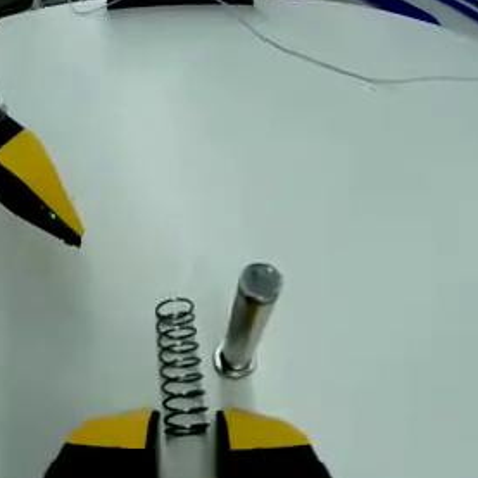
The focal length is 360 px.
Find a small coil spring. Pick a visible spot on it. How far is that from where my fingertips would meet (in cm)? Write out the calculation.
Where the fingertips would meet: at (200, 405), depth ≈ 12.5 cm
Small coil spring: at (176, 332), depth ≈ 14.4 cm
Forward = object depth - fingertip depth = 14.4 - 12.5 = 1.9 cm
Right of the fingertips ≈ -0.9 cm
Down from the fingertips ≈ -2.4 cm
Distance = √(forward² + right² + down²) = √(1.9² + (-0.9)² + (-2.4)²) = 3.2 cm
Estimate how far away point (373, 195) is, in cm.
19.9
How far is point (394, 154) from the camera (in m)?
0.23
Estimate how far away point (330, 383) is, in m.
0.13
